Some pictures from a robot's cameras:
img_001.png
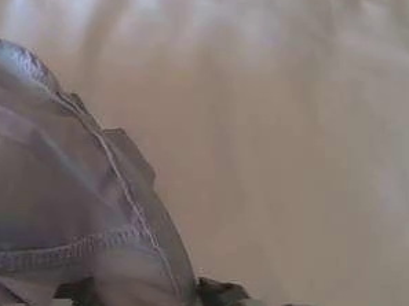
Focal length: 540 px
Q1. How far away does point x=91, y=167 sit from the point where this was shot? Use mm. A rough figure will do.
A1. 221 mm

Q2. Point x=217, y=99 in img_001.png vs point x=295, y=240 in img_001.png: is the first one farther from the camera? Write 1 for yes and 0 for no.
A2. 1

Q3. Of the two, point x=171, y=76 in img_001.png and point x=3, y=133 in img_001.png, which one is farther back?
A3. point x=171, y=76 in img_001.png

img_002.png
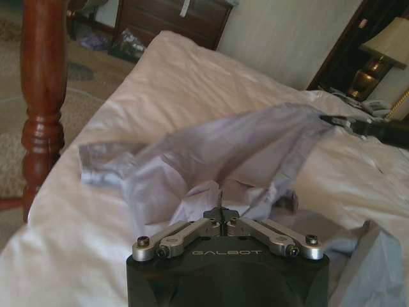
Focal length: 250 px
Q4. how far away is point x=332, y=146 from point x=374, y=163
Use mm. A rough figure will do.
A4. 208 mm

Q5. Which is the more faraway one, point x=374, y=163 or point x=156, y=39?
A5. point x=156, y=39

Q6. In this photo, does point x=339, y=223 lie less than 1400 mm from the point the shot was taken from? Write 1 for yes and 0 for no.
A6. 1

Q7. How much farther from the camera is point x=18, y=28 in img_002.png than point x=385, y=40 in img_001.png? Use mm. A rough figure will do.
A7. 1829 mm

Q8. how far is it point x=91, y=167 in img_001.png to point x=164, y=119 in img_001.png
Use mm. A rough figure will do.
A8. 129 mm

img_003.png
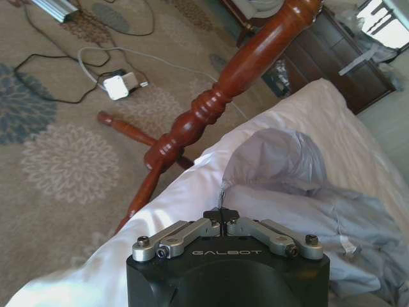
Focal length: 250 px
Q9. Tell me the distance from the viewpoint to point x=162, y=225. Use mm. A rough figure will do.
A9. 288 mm

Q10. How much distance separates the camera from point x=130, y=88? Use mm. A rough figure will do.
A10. 1234 mm

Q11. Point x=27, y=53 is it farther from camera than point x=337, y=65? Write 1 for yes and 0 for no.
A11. 0

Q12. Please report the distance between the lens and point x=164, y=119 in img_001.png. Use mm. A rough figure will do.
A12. 345 mm

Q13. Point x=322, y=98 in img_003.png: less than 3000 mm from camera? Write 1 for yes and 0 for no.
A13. 1

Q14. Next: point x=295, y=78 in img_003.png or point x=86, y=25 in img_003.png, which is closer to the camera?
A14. point x=86, y=25 in img_003.png

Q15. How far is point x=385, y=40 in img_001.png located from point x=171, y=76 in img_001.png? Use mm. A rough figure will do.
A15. 160 mm

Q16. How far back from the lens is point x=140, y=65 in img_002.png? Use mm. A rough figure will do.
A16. 969 mm

